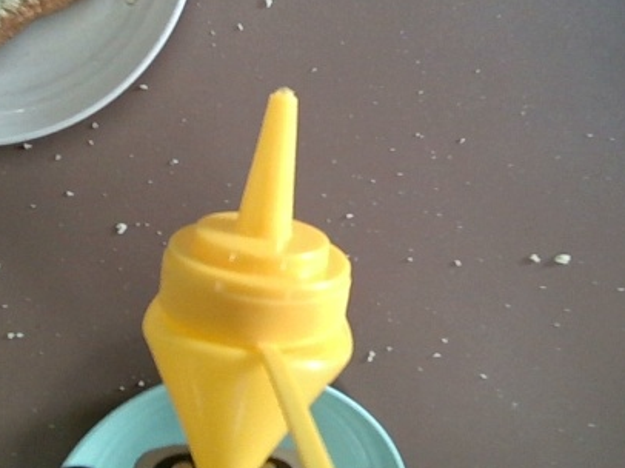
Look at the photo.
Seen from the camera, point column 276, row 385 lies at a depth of 103mm.
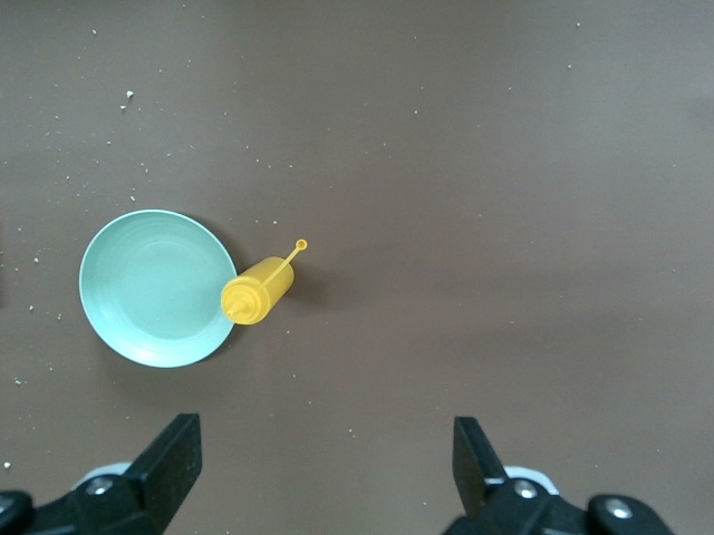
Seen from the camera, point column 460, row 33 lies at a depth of 498mm.
